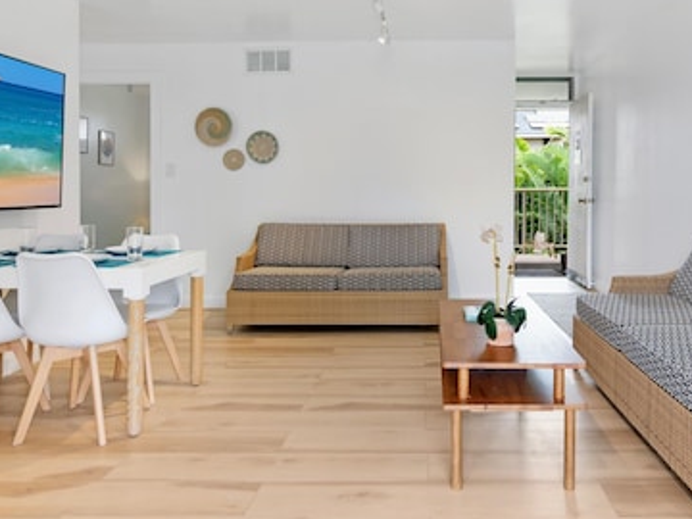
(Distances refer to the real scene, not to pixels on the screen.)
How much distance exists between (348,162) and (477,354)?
12.7ft

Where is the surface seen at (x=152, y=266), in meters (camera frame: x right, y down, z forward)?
(-0.89, 0.02, 3.24)

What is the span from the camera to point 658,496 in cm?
236

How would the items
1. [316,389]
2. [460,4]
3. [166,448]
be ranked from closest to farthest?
[166,448] → [316,389] → [460,4]

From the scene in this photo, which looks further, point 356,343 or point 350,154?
point 350,154

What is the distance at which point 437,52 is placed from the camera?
604 centimetres

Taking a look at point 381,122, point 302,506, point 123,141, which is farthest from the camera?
point 123,141

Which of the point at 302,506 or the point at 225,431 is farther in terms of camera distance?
the point at 225,431

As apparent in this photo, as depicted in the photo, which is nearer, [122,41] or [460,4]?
[460,4]

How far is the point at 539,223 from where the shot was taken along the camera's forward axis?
9033 mm

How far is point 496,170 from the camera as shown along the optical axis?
6.05 metres

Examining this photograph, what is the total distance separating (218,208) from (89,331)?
3.43 metres

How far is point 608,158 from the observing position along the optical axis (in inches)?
256

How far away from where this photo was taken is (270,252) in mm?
5960

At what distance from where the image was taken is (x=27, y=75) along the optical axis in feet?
12.8

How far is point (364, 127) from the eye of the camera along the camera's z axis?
20.3 feet

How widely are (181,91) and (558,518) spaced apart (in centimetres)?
528

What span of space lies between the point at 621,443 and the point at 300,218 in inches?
157

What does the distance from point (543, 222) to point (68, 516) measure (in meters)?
7.65

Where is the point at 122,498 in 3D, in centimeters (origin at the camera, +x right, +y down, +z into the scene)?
(-78, 84, 254)

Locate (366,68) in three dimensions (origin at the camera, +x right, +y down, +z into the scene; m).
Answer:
(0.19, -1.78, 6.14)

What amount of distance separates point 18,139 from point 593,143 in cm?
552

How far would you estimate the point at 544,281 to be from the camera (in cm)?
787
